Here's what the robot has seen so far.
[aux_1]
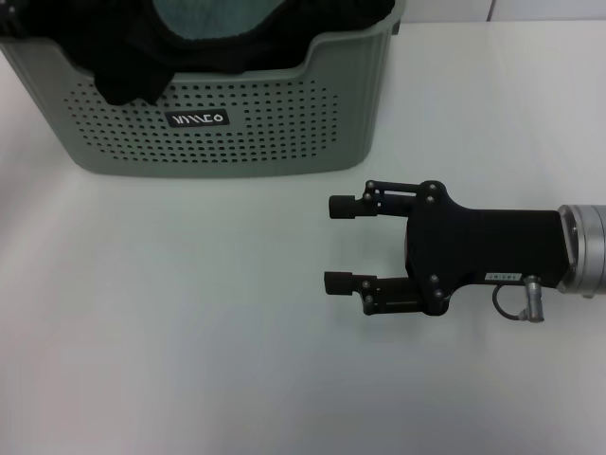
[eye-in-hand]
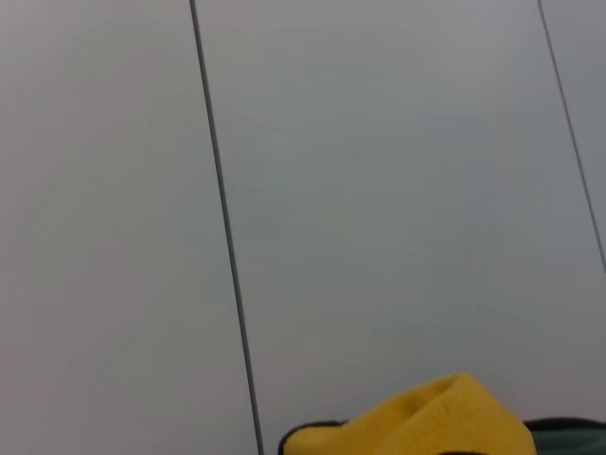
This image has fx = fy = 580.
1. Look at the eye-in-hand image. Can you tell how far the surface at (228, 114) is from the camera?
43 cm
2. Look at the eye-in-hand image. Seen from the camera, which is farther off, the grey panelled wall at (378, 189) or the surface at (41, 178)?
the grey panelled wall at (378, 189)
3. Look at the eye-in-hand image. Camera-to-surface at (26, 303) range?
35 cm
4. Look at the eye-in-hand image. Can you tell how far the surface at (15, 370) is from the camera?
34 cm
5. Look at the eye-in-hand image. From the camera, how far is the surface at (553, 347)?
49 cm
